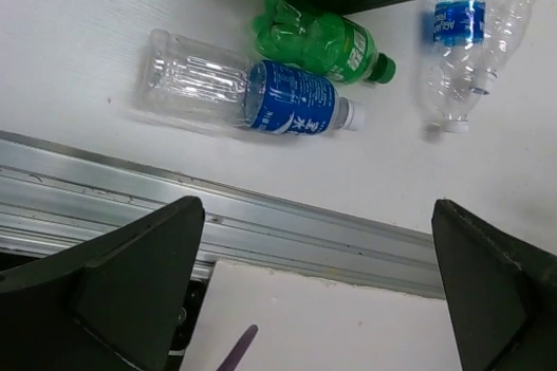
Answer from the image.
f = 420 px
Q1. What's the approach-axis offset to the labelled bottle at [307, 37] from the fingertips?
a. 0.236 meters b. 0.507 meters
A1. a

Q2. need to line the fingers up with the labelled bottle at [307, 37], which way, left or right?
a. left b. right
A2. a

